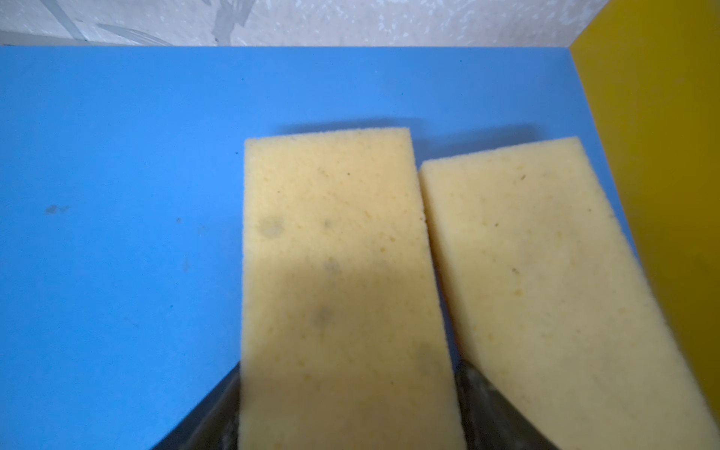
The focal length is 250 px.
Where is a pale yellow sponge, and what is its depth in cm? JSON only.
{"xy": [563, 332], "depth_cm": 8.6}
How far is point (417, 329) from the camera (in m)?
0.084
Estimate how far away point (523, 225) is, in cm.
9.6
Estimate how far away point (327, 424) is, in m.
0.076
